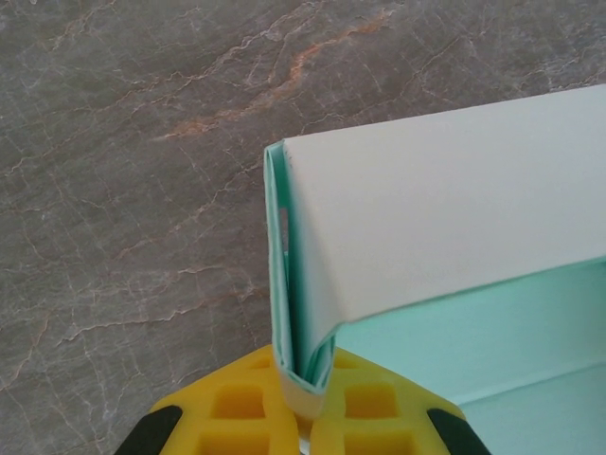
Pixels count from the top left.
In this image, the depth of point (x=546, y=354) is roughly 146mm.
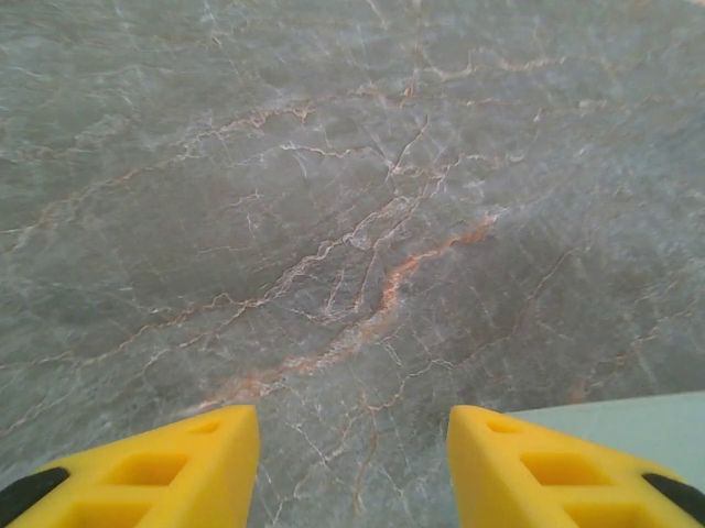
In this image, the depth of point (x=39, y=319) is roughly 145mm.
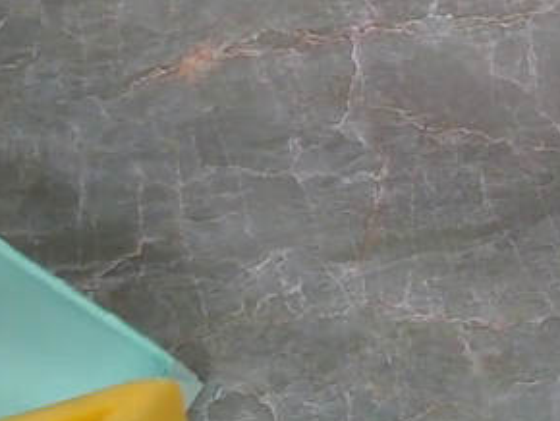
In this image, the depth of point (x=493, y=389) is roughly 252mm.
